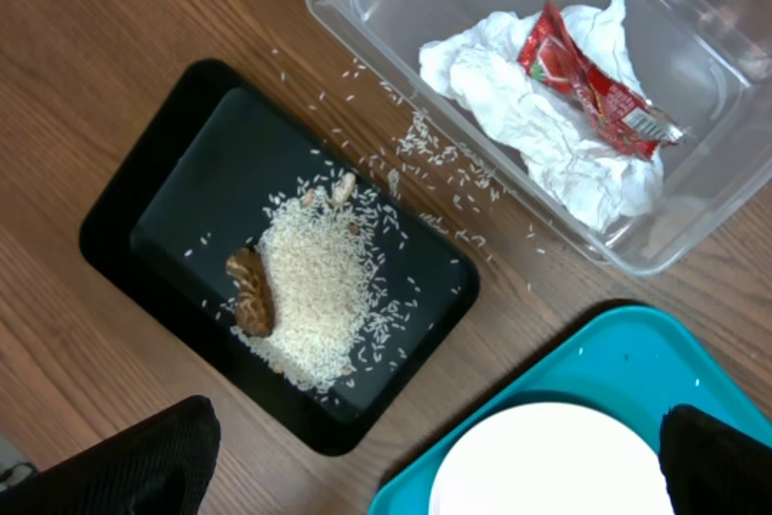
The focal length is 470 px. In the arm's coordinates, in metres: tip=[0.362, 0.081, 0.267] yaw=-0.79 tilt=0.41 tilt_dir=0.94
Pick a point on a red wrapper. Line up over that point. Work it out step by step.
Red wrapper: at (632, 123)
Going straight down, the gripper lands at: (465, 287)
Gap right in the picture: about 0.109 m
Gap up in the picture: about 0.114 m
Picture right, in the arm's axes = (cos(yaw), sin(yaw)) = (cos(-0.79), sin(-0.79)) = (0.704, -0.710)
Picture up, in the arm's axes = (-sin(yaw), cos(yaw)) = (0.710, 0.704)
Move = gap right * picture right + gap up * picture up = 0.109 * (0.704, -0.710) + 0.114 * (0.710, 0.704) = (0.158, 0.003) m
Target = tip + move = (0.362, 0.081) + (0.158, 0.003) = (0.520, 0.084) m
Distance to move = sqrt(0.158^2 + 0.003^2) = 0.158 m
Lined up already (within 0.02 m)? 0.158 >= 0.02, so no
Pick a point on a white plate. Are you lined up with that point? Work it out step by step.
White plate: at (549, 458)
Going straight down, the gripper lands at: (465, 287)
Gap right in the picture: about 0.069 m
Gap up in the picture: about -0.132 m
Picture right, in the arm's axes = (cos(yaw), sin(yaw)) = (cos(-0.79), sin(-0.79)) = (0.704, -0.710)
Picture up, in the arm's axes = (-sin(yaw), cos(yaw)) = (0.710, 0.704)
Move = gap right * picture right + gap up * picture up = 0.069 * (0.704, -0.710) + (-0.132) * (0.710, 0.704) = (-0.045, -0.142) m
Target = tip + move = (0.362, 0.081) + (-0.045, -0.142) = (0.317, -0.061) m
Distance to move = sqrt((-0.045)^2 + (-0.142)^2) = 0.149 m
Lined up (within 0.02 m)? 0.149 >= 0.02, so no
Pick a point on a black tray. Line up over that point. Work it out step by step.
Black tray: at (219, 155)
Going straight down, the gripper lands at: (465, 287)
Gap right in the picture: about -0.201 m
Gap up in the picture: about 0.103 m
Picture right, in the arm's axes = (cos(yaw), sin(yaw)) = (cos(-0.79), sin(-0.79)) = (0.704, -0.710)
Picture up, in the arm's axes = (-sin(yaw), cos(yaw)) = (0.710, 0.704)
Move = gap right * picture right + gap up * picture up = -0.201 * (0.704, -0.710) + 0.103 * (0.710, 0.704) = (-0.068, 0.215) m
Target = tip + move = (0.362, 0.081) + (-0.068, 0.215) = (0.294, 0.296) m
Distance to move = sqrt((-0.068)^2 + 0.215^2) = 0.225 m
Lined up already (within 0.02 m)? 0.225 >= 0.02, so no
